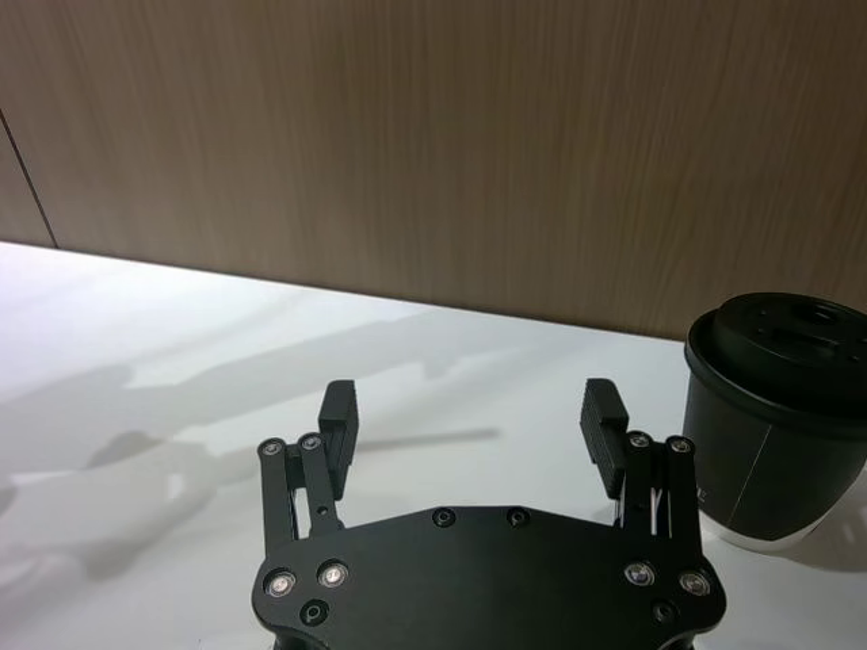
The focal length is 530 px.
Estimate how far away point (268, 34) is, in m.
0.397
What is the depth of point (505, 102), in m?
0.365
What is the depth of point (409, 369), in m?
0.397
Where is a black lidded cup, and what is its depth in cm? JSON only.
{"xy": [783, 406], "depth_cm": 20.0}
